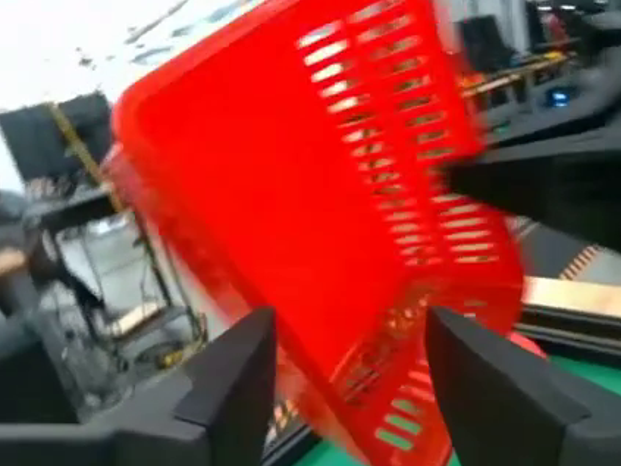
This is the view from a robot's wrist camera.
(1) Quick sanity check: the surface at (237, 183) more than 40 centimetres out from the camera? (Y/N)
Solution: N.
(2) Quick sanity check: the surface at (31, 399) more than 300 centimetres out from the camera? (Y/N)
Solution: N.
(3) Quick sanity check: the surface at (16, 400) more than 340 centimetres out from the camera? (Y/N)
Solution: N.
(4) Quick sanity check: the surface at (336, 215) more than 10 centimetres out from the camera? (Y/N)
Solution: Y.
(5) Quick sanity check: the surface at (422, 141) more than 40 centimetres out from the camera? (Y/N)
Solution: N.
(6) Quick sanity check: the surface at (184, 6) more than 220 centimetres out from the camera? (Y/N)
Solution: Y.
